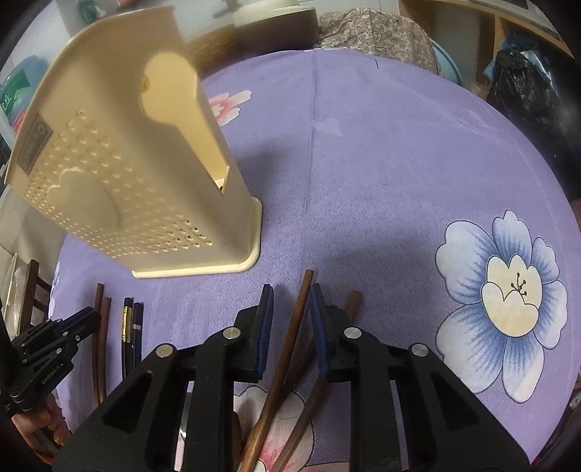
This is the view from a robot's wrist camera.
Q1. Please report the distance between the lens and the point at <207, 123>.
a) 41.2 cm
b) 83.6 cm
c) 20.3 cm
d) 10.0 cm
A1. d) 10.0 cm

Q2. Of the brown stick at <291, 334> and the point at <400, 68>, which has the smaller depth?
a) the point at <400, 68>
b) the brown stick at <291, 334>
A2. b) the brown stick at <291, 334>

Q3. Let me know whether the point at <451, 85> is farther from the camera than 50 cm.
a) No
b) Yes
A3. a) No

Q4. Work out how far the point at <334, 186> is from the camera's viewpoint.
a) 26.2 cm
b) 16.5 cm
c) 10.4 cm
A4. b) 16.5 cm

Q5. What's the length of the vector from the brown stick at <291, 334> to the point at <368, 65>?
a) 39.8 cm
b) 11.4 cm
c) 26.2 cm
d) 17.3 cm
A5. a) 39.8 cm

